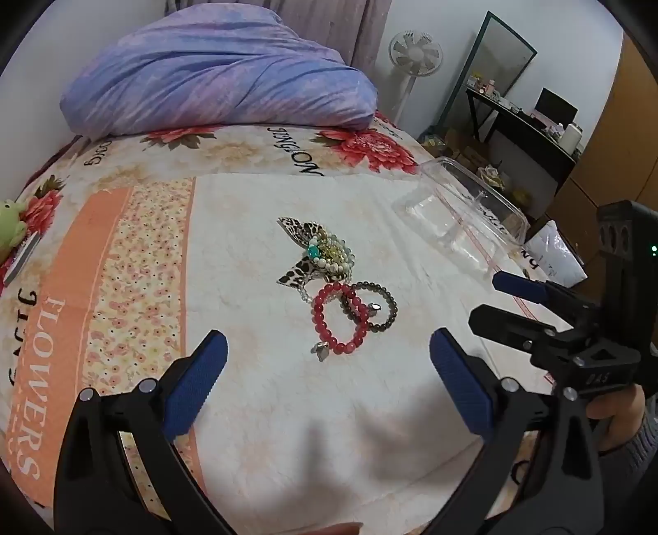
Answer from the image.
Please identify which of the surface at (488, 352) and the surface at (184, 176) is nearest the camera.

The surface at (488, 352), it seems.

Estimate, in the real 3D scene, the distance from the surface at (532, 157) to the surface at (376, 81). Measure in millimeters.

Roughly 1308 millimeters.

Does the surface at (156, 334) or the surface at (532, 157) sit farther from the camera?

My answer is the surface at (532, 157).

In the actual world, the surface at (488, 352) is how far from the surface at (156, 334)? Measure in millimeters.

Estimated: 368 millimeters.

